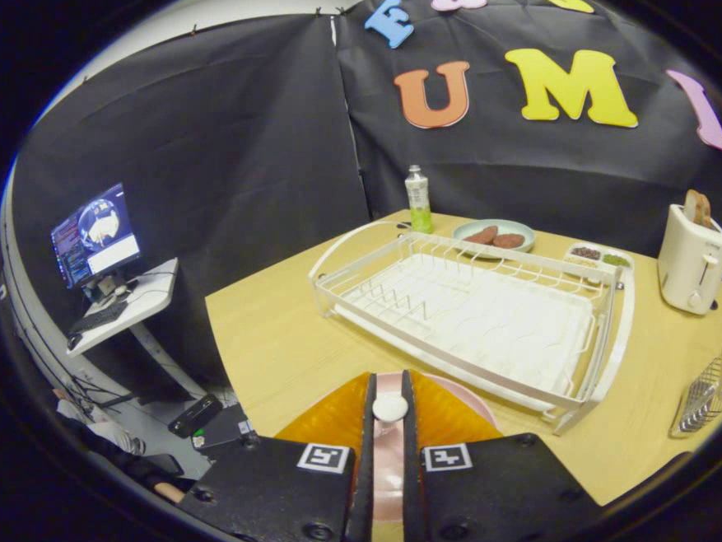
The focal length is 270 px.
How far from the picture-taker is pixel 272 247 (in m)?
0.998

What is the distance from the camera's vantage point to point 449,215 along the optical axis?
2.761 ft

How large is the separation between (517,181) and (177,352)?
1473 mm

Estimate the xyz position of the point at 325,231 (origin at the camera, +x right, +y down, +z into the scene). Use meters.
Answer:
(-0.150, -0.186, 1.095)

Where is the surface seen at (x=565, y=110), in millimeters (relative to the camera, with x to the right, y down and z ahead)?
(523, -501, 407)

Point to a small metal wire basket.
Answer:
(709, 392)

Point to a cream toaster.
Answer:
[691, 268]

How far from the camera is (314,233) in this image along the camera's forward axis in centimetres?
107.0

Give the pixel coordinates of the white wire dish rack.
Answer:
(470, 313)

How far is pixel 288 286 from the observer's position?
56.8 centimetres

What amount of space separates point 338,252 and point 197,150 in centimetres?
67.9

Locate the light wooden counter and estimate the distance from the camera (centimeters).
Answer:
(269, 345), 39.4 centimeters

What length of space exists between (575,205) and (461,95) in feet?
1.724

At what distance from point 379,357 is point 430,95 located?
906 millimetres

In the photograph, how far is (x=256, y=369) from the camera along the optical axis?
1.138 ft

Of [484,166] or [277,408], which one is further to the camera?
[484,166]

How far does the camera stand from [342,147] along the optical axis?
3.227ft

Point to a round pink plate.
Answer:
(470, 404)

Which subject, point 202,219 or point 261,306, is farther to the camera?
point 202,219

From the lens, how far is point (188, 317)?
88.7cm

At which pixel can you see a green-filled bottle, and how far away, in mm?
[418,200], 647 mm

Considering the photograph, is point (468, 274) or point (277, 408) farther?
point (468, 274)

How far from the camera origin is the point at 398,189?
1.006m
